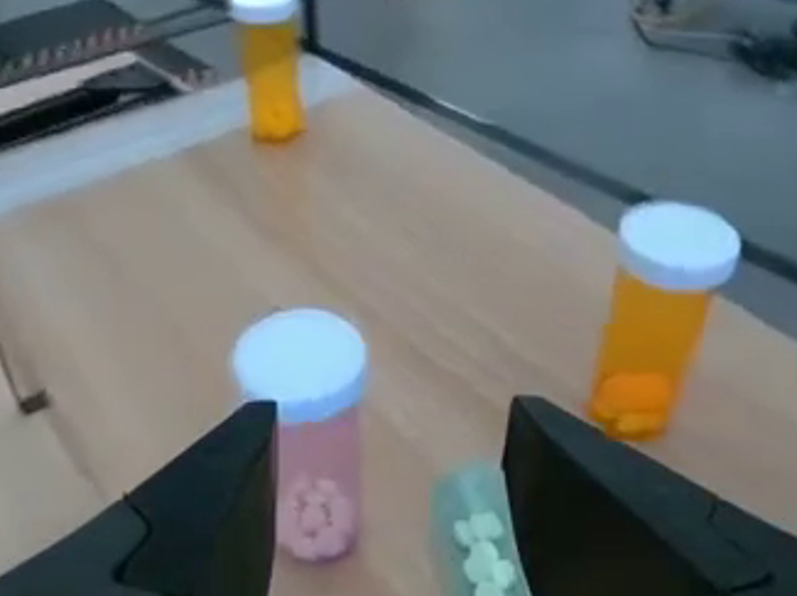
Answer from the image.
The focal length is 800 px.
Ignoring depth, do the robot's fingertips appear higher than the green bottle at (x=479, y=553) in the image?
Yes.
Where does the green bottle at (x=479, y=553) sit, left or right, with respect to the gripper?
Right.
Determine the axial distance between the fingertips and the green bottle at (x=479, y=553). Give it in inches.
About 2.3 in.
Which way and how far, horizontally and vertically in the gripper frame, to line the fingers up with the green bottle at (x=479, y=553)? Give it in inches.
Right: 1.0 in, then down: 2.6 in.
